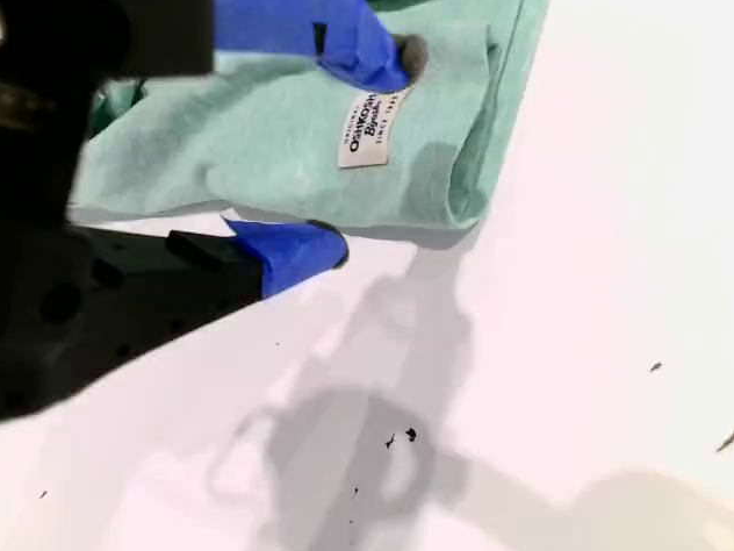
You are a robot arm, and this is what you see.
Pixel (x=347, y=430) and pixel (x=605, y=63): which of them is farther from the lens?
Pixel (x=347, y=430)

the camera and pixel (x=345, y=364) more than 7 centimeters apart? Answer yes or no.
Yes

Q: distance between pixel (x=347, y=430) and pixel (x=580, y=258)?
8.8 centimeters

